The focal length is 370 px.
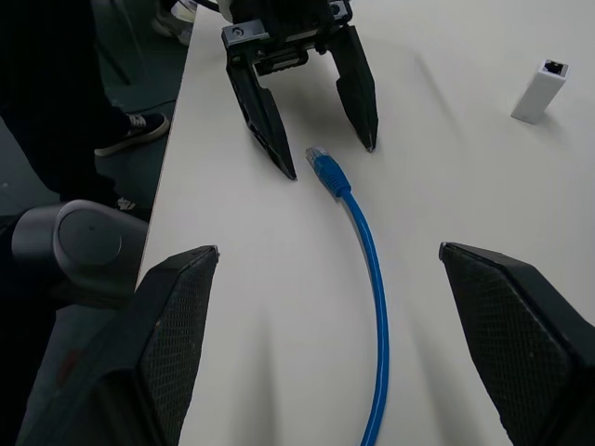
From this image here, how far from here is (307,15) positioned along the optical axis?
200 mm

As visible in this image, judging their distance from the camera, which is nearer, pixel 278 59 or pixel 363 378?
pixel 363 378

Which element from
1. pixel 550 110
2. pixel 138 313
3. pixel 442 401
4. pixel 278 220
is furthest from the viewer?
pixel 550 110

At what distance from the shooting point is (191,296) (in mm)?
81

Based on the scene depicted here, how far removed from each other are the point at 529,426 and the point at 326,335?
0.365 feet

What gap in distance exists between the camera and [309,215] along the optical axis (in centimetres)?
20.8

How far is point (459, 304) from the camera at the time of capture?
9.5cm

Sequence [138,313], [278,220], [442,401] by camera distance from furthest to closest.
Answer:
[278,220] > [442,401] > [138,313]

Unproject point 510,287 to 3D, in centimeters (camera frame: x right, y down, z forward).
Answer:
(4.2, 1.2, 7.1)

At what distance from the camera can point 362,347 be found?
0.17 m

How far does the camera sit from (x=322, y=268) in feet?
0.63

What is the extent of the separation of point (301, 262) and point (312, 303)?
0.02m

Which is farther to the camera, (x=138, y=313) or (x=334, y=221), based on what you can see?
(x=334, y=221)

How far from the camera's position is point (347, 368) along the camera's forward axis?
6.50 inches

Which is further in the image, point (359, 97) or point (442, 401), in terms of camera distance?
point (359, 97)

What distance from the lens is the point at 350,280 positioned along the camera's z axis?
187 mm

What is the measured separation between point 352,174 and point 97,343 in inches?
7.28

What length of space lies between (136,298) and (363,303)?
0.13 meters

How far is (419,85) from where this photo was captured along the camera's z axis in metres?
0.27

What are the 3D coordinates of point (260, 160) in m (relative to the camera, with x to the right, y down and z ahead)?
(-0.020, -0.040, 0.229)

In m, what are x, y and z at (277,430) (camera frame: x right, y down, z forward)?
(-0.007, 0.086, 0.152)

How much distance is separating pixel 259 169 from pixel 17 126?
2.679ft
